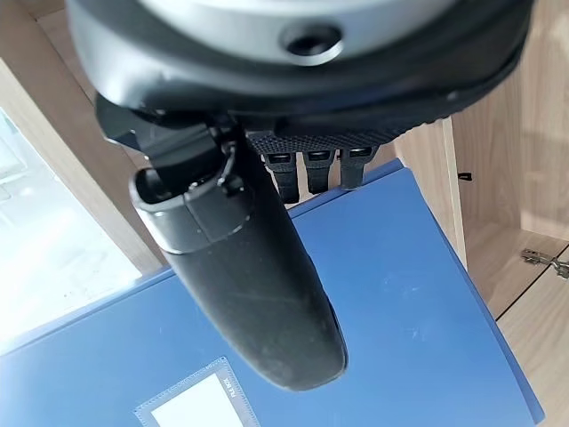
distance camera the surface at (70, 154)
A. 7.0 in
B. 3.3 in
A. 7.0 in

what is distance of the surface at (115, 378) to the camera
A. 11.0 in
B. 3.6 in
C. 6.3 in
C. 6.3 in

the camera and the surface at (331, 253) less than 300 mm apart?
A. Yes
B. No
A. Yes

